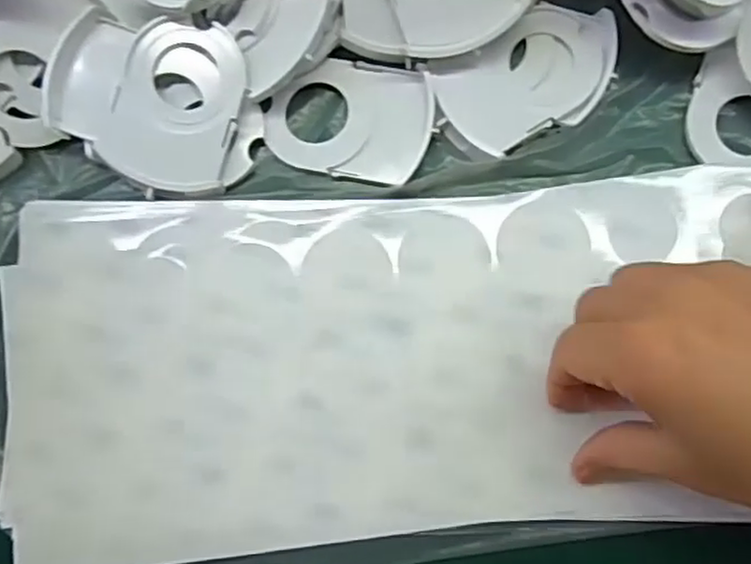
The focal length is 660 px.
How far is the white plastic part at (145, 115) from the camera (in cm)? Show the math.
Edges: (43, 101), (247, 101)
True size ≈ 9.1 cm
Size in the image = 247 - 43 = 204 px
Distance = focal length * true size / size in the image = 660 * 9.1 / 204 = 29.4 cm
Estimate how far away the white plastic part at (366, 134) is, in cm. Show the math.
Edges: (264, 118), (434, 117)
True size ≈ 7.7 cm
Size in the image = sqrt((434 - 264)^2 + (118 - 117)^2) = 170 px
Distance = focal length * true size / size in the image = 660 * 7.7 / 170 = 29.9 cm
